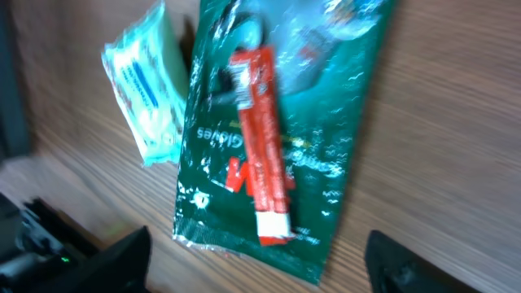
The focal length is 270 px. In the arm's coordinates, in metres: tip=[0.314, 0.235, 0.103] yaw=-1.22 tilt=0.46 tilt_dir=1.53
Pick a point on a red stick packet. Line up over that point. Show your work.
Red stick packet: at (252, 68)
Going straight down, the gripper lands at: (320, 160)
Offset right in the picture ≈ -0.050 m
Offset up in the picture ≈ 0.063 m
Picture right, in the arm's axes = (cos(yaw), sin(yaw)) = (cos(-1.22), sin(-1.22)) = (0.344, -0.939)
Picture up, in the arm's axes = (-sin(yaw), cos(yaw)) = (0.939, 0.344)
Move = offset right × picture right + offset up × picture up = -0.050 × (0.344, -0.939) + 0.063 × (0.939, 0.344) = (0.042, 0.069) m
Goal = tip + move = (0.314, 0.235) + (0.042, 0.069) = (0.356, 0.304) m
Length of the move = √(0.042² + 0.069²) = 0.081 m
Lined up before moving (within 0.02 m)? 0.081 ≥ 0.02, so no
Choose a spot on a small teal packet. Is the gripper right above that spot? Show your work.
Small teal packet: at (145, 69)
Going straight down, the gripper lands at: (320, 160)
Offset right in the picture ≈ -0.142 m
Offset up in the picture ≈ 0.063 m
Picture right, in the arm's axes = (cos(yaw), sin(yaw)) = (cos(-1.22), sin(-1.22)) = (0.344, -0.939)
Picture up, in the arm's axes = (-sin(yaw), cos(yaw)) = (0.939, 0.344)
Move = offset right × picture right + offset up × picture up = -0.142 × (0.344, -0.939) + 0.063 × (0.939, 0.344) = (0.010, 0.155) m
Goal = tip + move = (0.314, 0.235) + (0.010, 0.155) = (0.324, 0.390) m
Length of the move = √(0.010² + 0.155²) = 0.155 m
Lined up (within 0.02 m)? 0.155 ≥ 0.02, so no
